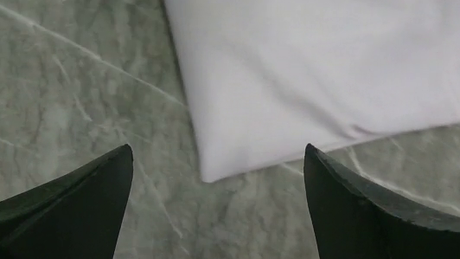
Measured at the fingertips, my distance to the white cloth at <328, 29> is 13.0 centimetres.
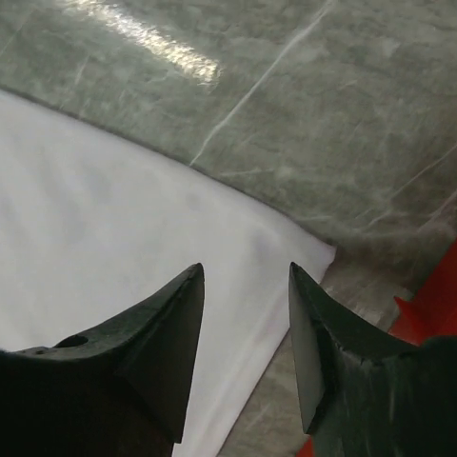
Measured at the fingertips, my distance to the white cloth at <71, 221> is 12.9 centimetres.
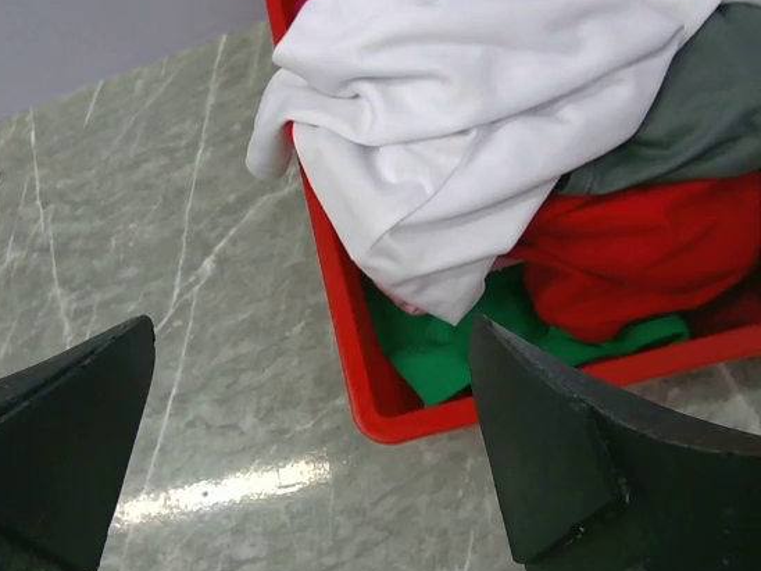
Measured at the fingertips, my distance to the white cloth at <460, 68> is 19.9 centimetres.
